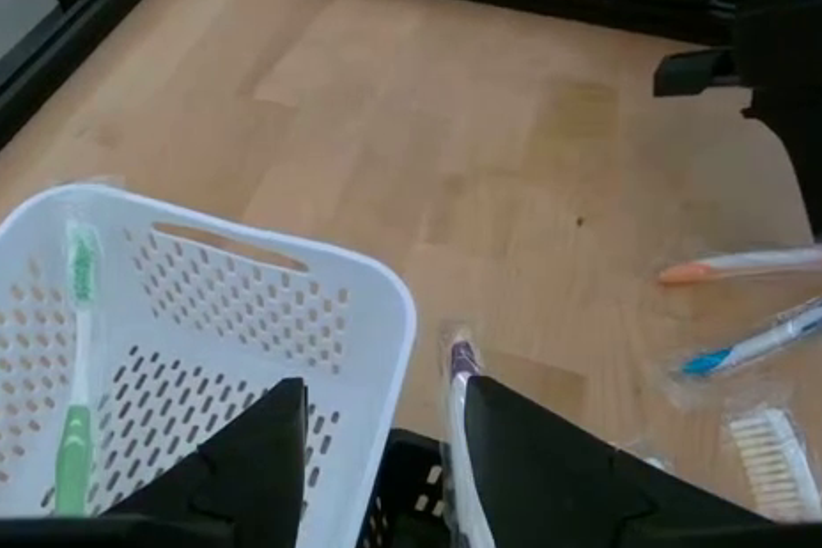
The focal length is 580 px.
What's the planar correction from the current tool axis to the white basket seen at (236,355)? Left by 0.052 m, down by 0.058 m.
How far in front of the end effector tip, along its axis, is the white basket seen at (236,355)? About 0.138 m.
